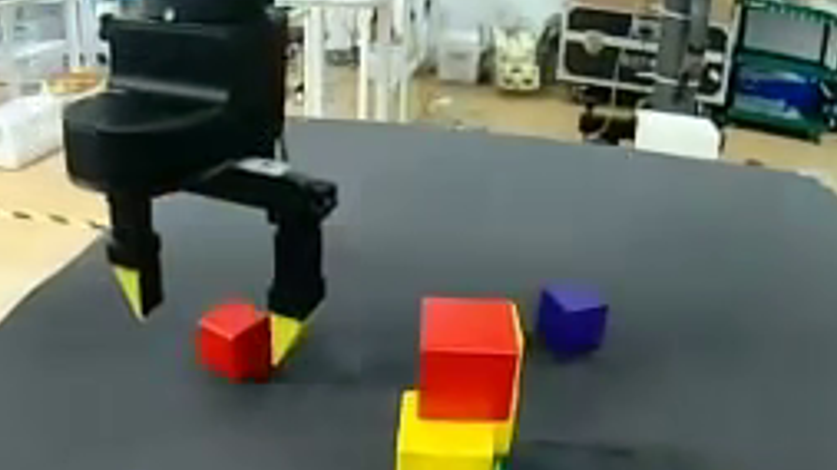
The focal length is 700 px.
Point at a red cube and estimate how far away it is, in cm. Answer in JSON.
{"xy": [471, 335], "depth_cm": 21.7}
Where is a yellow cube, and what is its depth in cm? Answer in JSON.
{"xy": [441, 458], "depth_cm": 21.1}
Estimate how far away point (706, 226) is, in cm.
58.2
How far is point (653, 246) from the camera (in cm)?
54.3
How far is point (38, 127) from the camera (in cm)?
291.8
